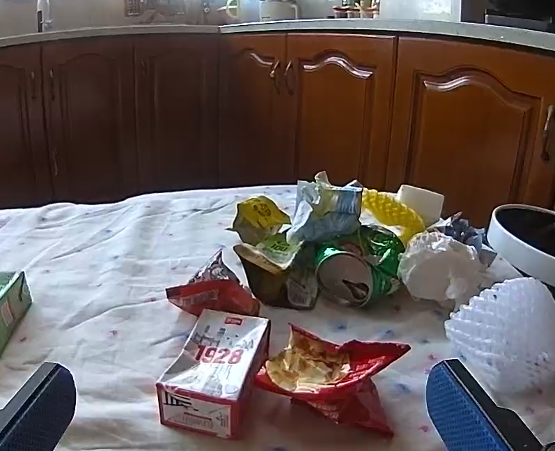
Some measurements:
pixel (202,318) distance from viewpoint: 0.3 meters
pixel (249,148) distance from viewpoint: 1.6 meters
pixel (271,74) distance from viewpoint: 1.3 meters
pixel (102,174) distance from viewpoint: 1.5 meters
